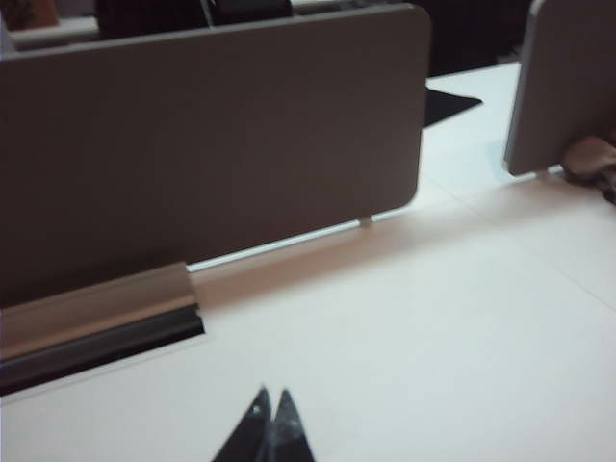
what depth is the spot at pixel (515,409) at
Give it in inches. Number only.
18.8
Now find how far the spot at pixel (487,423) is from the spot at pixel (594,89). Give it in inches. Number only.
26.4
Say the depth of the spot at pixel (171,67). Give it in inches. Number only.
20.9
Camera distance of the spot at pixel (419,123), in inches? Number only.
28.2
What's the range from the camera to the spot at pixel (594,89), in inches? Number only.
31.9
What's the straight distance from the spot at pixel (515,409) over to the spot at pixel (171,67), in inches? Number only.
21.9
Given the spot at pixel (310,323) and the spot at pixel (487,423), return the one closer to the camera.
spot at pixel (487,423)
